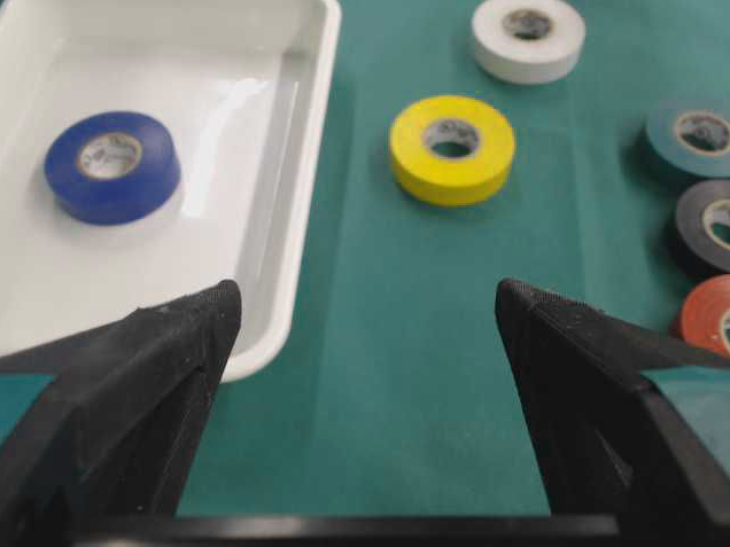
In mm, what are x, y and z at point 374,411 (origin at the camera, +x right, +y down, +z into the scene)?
(5, 68, 361)

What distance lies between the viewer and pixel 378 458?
348 millimetres

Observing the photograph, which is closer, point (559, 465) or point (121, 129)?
point (559, 465)

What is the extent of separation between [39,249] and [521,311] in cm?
34.7

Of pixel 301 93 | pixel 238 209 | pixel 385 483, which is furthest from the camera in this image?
pixel 301 93

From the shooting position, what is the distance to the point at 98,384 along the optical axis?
10.1cm

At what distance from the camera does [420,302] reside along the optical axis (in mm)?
398

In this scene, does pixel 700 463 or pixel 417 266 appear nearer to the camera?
pixel 700 463

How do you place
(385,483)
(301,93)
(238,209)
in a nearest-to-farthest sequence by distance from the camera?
(385,483), (238,209), (301,93)

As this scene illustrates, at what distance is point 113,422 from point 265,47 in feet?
1.452

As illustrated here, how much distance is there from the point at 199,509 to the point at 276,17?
326 mm

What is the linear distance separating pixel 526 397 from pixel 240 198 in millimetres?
319

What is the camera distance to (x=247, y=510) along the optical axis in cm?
33.4

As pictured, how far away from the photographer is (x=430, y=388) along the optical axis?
0.369 metres

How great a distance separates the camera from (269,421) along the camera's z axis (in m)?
0.357

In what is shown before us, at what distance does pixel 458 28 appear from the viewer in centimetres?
52.9

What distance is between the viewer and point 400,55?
0.511 m

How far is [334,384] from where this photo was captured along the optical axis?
369 millimetres

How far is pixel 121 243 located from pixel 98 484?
31.1 cm

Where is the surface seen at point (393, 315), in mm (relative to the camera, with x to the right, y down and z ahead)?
(15, 23, 392)

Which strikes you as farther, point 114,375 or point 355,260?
point 355,260

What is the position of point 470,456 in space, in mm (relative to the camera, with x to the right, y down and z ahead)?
(50, 87, 349)

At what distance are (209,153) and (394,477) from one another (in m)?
0.233
